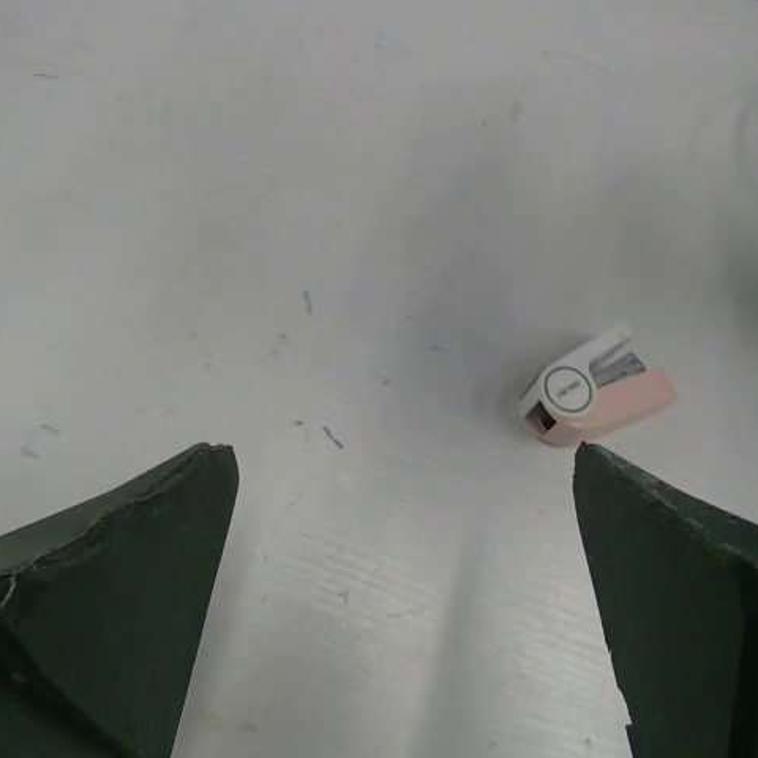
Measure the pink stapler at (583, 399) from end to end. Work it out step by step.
Real size ≈ 5.8 cm
Endpoints: (531, 430), (643, 365)
Size in the image = √((643 − 531)² + (430 − 365)²) = 129 px
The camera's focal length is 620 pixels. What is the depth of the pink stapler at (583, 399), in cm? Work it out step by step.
Distance = focal length × real size / size in the image = 620 × 5.8 / 129 = 27.9 cm
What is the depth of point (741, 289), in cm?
33.0
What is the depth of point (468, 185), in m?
0.335
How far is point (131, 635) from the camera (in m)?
0.098
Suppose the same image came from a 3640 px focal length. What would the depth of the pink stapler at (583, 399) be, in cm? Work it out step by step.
Distance = focal length × real size / size in the image = 3640 × 5.8 / 129 = 163.7 cm
